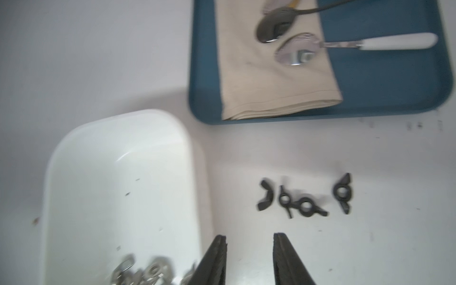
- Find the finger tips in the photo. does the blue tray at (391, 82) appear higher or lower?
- higher
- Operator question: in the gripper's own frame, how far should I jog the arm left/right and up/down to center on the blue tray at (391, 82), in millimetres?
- 180 mm right, 67 mm up
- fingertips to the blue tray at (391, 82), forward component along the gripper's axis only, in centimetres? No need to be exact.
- approximately 14 cm
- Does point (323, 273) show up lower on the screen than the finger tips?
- yes
